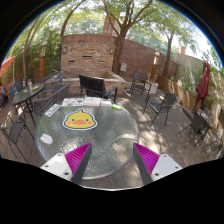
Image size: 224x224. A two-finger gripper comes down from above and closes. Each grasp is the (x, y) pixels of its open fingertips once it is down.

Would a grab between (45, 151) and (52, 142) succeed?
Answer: No

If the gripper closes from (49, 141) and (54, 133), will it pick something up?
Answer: No

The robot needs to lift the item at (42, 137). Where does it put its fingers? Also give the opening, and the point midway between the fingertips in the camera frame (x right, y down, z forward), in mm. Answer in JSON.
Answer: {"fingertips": [[43, 143], [49, 135]], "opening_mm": 75, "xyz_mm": [-396, 168, 393]}

